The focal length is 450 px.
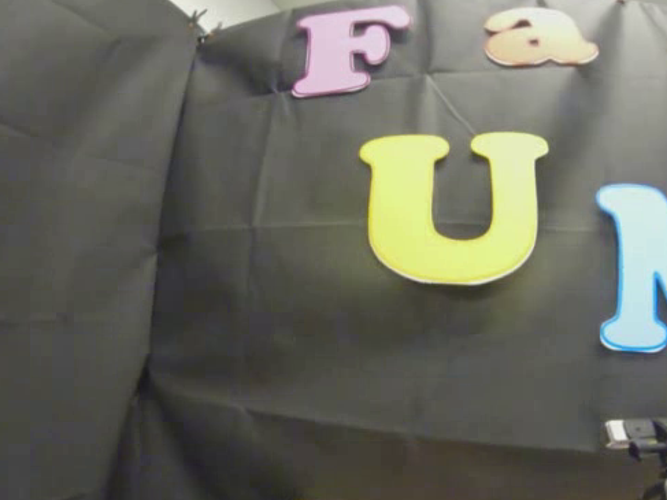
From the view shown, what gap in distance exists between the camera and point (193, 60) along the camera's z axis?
4.214 ft

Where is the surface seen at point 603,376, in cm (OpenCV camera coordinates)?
(46.1, 20.9, 61.1)

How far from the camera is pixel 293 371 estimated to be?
81.0cm

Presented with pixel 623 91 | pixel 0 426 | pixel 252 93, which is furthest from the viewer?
pixel 252 93

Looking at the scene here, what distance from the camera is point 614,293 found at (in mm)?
648

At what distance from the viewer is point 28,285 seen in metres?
0.677

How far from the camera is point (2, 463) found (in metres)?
0.511

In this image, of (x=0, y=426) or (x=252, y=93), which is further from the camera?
(x=252, y=93)

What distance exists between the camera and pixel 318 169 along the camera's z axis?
94.6cm

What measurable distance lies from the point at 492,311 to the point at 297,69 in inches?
33.43

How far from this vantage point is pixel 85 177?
33.85 inches

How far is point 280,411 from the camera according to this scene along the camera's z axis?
78.1cm

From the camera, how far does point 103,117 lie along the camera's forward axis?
36.17 inches

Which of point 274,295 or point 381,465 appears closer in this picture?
point 381,465

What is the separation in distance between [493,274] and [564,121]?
0.414 meters

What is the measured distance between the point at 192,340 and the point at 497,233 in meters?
0.683

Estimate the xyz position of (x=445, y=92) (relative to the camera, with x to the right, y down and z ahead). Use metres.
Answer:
(0.245, -0.412, 0.907)

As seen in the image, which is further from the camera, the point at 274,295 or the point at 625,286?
the point at 274,295

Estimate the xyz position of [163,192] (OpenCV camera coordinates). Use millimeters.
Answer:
(-446, -194, 1113)

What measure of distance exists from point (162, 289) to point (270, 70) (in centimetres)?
72.7

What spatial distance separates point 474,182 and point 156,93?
0.896m

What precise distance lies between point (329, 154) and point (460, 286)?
43.8 centimetres

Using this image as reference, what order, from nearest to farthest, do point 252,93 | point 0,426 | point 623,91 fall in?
point 0,426 → point 623,91 → point 252,93
